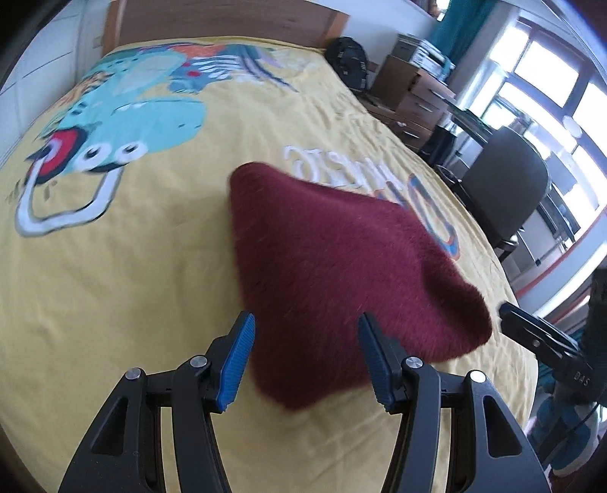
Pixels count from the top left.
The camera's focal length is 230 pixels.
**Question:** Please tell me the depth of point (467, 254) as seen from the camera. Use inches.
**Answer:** Close to 17.5 inches.

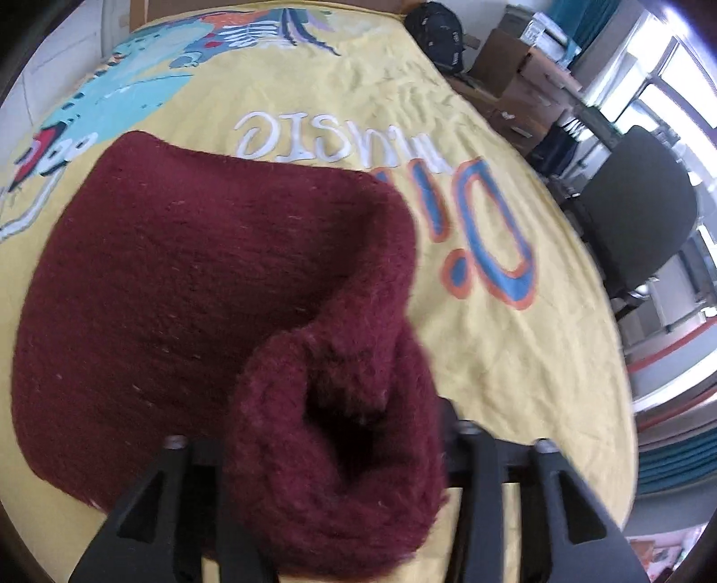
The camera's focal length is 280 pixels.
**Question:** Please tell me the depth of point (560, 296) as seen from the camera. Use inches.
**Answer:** Close to 11.7 inches.

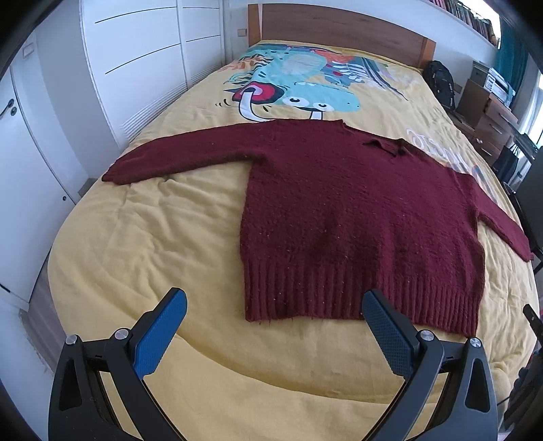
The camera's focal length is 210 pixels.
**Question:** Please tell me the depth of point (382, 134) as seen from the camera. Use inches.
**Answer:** Close to 17.8 inches.

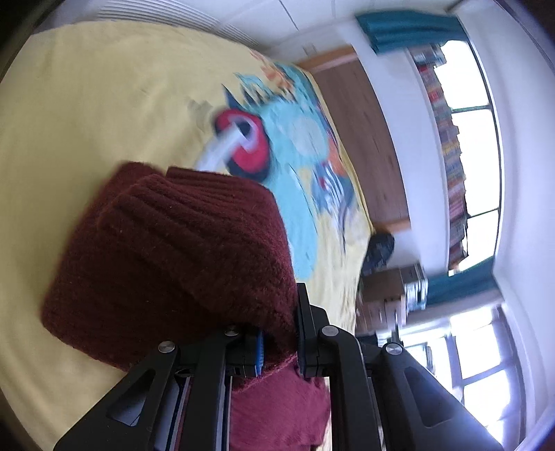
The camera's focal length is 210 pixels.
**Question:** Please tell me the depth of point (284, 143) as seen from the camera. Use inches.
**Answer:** Close to 23.5 inches.

